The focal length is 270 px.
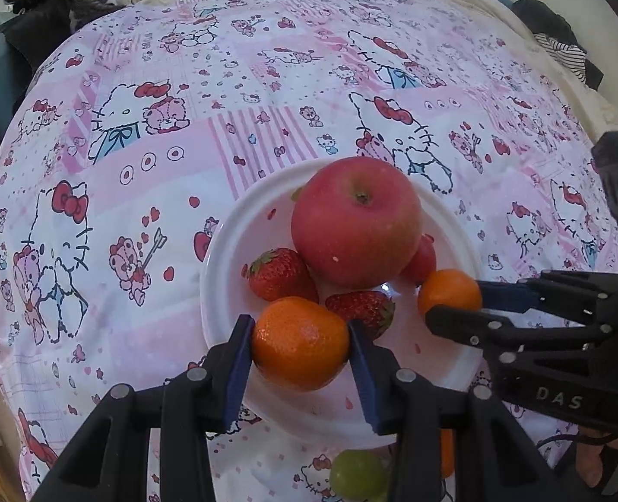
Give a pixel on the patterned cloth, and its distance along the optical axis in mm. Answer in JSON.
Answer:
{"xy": [147, 162], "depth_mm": 179}

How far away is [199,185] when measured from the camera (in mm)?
178

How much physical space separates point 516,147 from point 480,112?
6.7 cm

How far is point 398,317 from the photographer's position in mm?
179

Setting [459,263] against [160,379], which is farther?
[459,263]

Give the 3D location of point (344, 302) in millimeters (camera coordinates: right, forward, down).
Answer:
(22, 158, 31)

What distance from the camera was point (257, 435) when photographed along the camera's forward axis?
132 millimetres

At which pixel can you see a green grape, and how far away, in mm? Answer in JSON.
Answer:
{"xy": [358, 475], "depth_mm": 101}

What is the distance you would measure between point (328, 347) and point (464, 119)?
0.308 m

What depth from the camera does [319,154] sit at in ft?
0.705

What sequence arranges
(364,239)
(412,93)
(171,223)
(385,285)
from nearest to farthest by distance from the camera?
(364,239), (171,223), (385,285), (412,93)

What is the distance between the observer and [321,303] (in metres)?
0.173

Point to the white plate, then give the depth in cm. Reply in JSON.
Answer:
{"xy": [229, 257], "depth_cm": 16.1}

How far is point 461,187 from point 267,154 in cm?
17.9

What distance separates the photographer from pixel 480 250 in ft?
0.660

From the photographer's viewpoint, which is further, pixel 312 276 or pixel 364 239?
pixel 312 276

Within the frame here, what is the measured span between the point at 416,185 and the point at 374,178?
8.0cm

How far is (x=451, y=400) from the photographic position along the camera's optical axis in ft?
0.214

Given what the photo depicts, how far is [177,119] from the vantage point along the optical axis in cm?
20.1

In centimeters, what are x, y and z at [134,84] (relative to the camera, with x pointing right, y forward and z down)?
(-20.2, 21.7, -19.8)

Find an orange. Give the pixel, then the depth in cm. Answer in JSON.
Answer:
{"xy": [301, 344], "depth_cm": 9.9}

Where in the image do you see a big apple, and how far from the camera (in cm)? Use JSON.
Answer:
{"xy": [356, 222], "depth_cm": 13.1}
